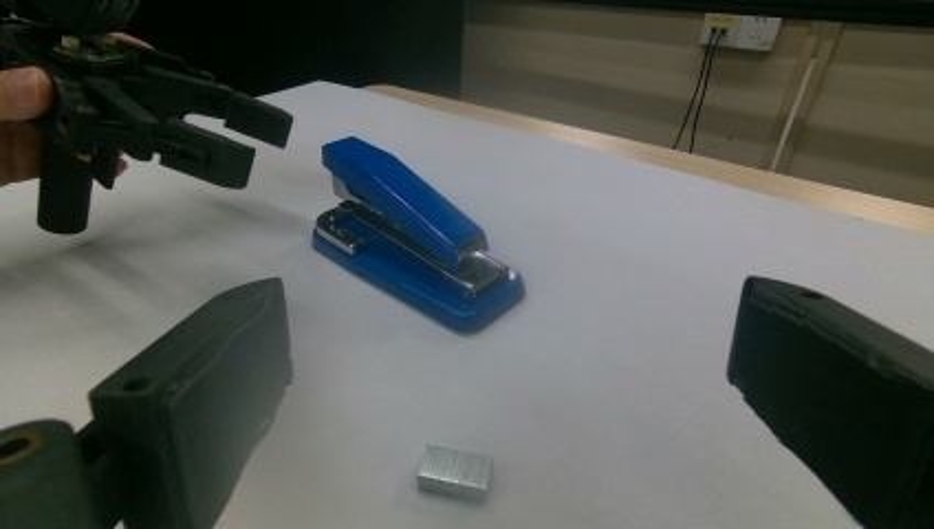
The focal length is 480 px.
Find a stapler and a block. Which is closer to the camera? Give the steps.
Stapler: at (415, 232), depth ≈ 24.1 cm
Block: at (454, 470), depth ≈ 16.2 cm
Comparison: 16.2 < 24.1
Closer to the camera: block
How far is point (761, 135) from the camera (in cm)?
129.9
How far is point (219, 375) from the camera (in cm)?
6.7
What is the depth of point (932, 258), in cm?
27.5
